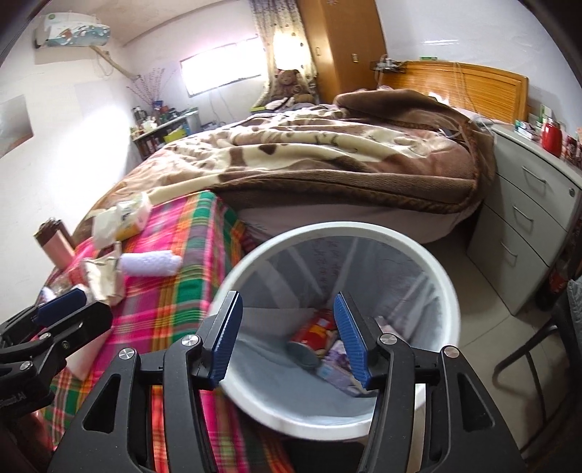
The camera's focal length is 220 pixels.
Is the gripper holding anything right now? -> No, the black gripper fingers are not holding anything.
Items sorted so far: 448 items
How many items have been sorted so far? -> 448 items have been sorted so far.
What's the range from the camera to the white trash bin near (x=364, y=228)? -> approx. 0.261 m
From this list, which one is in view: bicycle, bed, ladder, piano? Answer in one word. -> Bed
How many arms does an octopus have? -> Eight arms
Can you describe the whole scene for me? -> This is a bright bedroom with an unmade bed, a wooden headboard and a grey set of drawers. In front, a round white tub holds a few small items, next to a plaid cloth with assorted items on it. Black gripper parts show along the bottom of the view.
I'm checking: the red can near (x=317, y=328) further than 0.17 m from the camera? -> yes
